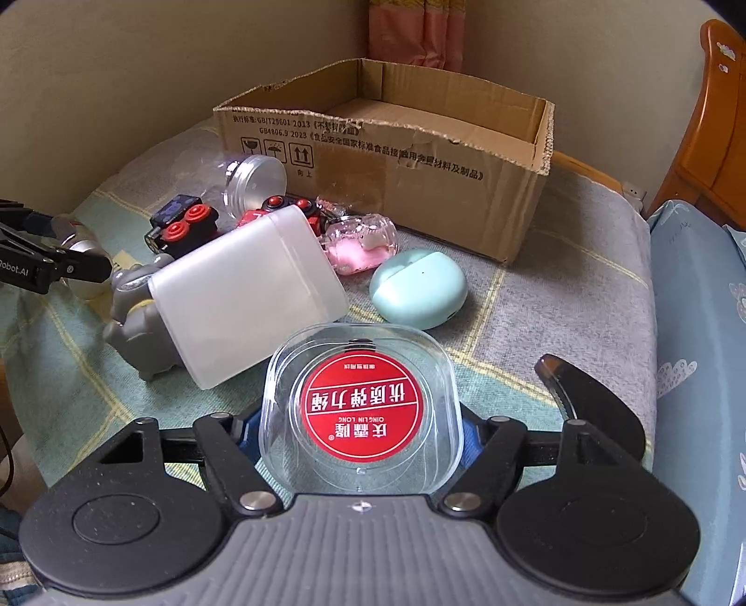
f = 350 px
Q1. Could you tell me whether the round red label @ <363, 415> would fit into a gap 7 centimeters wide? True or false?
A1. true

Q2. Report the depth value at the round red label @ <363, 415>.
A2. That's 10.3 centimeters.

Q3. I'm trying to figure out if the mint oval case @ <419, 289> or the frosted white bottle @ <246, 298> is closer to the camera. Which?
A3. The nearer one is the frosted white bottle.

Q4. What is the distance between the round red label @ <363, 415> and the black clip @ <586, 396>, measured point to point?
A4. Best guess: 13.1 centimeters.

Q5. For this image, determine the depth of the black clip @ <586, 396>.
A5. Close to 15.4 centimeters.

